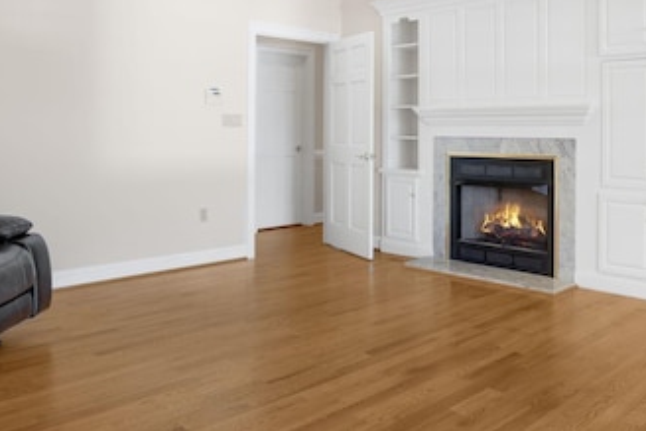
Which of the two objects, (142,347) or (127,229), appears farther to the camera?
(127,229)

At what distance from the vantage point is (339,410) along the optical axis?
2.69m

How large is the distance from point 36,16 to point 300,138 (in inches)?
160

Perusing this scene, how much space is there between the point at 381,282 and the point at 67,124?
2690 mm

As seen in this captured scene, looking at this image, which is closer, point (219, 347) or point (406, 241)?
point (219, 347)

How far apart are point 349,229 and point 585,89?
2669mm

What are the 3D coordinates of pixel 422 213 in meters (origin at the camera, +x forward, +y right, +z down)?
(5.71, 0.96, -0.03)

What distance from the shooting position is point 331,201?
6.42 m

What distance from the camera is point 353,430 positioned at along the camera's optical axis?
2.51 meters

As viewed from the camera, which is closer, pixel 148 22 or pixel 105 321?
pixel 105 321

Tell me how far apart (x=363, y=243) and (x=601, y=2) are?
3.00 meters

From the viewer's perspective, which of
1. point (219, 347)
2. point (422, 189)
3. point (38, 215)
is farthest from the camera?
point (422, 189)

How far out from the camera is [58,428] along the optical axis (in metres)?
2.70

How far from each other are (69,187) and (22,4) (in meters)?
1.38

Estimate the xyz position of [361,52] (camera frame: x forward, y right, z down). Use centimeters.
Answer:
(567, 37, -157)

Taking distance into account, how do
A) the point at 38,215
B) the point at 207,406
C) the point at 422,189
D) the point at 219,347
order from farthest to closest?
the point at 422,189 > the point at 38,215 > the point at 219,347 > the point at 207,406

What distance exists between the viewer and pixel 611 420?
245 cm

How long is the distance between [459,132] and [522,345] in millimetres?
2382

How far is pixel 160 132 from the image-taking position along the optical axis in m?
5.33

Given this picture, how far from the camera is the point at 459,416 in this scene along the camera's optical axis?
2566 mm

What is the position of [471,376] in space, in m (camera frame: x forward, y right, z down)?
(2.95, 0.72, 0.76)

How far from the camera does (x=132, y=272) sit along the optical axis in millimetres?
5290

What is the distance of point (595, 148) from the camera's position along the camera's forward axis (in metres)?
4.31
